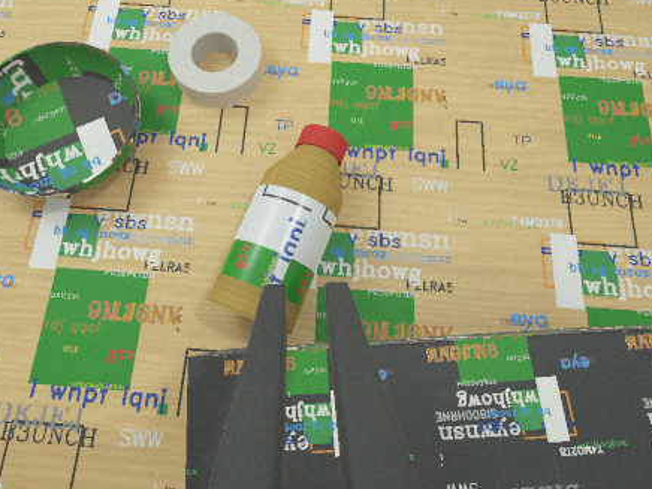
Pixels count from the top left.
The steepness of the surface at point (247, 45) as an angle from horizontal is 0 deg.
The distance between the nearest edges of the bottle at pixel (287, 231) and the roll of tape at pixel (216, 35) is 55 millimeters.
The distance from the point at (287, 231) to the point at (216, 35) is 160 millimeters.
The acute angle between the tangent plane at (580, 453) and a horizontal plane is 0 deg.
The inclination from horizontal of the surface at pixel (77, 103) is 0 deg.
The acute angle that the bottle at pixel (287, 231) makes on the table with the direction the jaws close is 66 deg.
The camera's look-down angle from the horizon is 77 deg.
